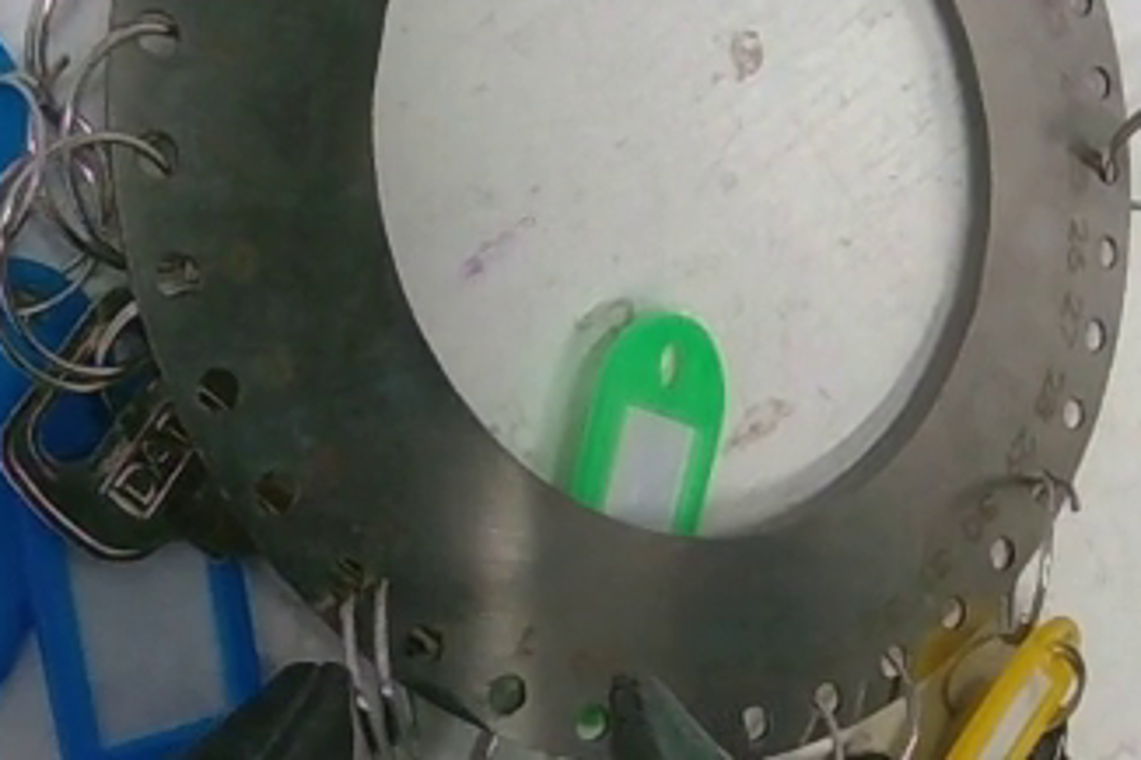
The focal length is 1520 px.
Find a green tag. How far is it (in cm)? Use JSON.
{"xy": [652, 404], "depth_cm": 17.7}
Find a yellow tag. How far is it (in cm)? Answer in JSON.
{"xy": [1023, 702], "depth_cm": 19.3}
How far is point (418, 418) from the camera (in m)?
0.161
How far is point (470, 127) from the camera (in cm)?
16.8
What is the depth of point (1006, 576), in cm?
20.2
